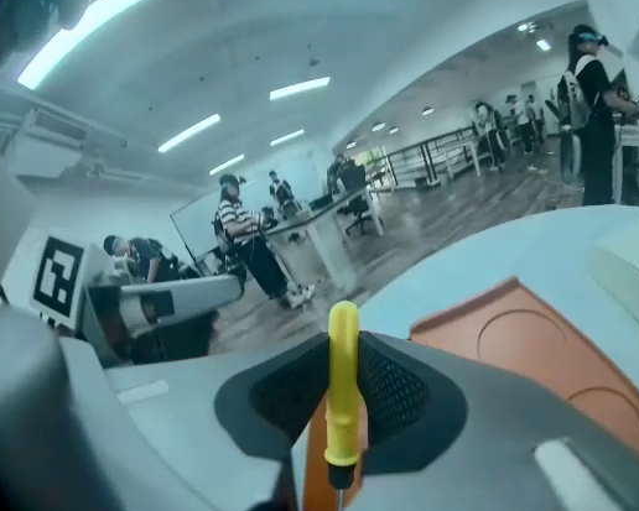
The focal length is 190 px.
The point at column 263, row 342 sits 1.641 m from the camera.
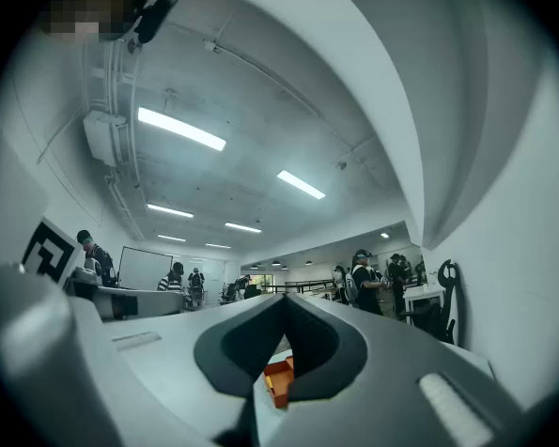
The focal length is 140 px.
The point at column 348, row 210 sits 3.673 m from the camera.
